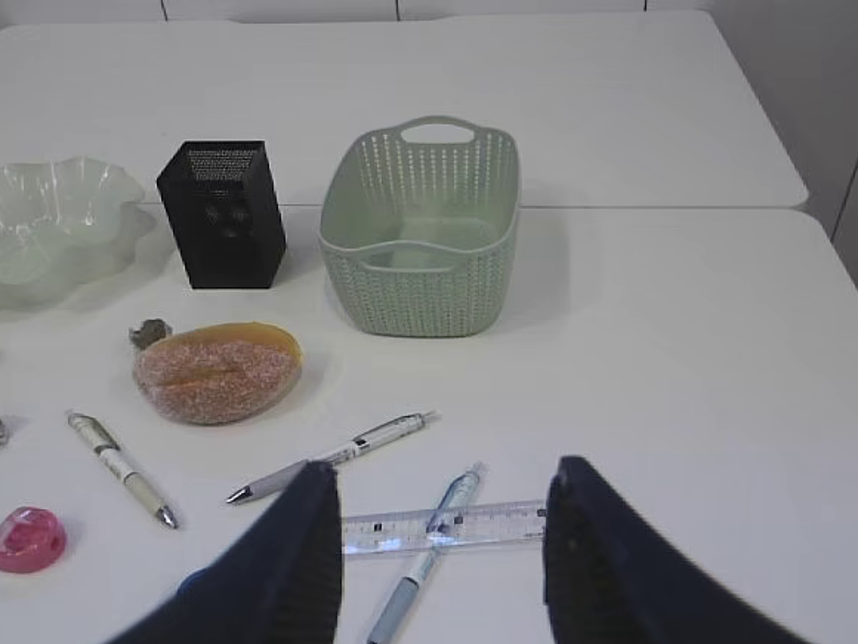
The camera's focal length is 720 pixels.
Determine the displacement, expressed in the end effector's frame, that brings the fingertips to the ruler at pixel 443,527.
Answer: 0.7cm right, 21.7cm down, 24.9cm forward.
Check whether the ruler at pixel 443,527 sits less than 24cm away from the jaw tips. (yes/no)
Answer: No.
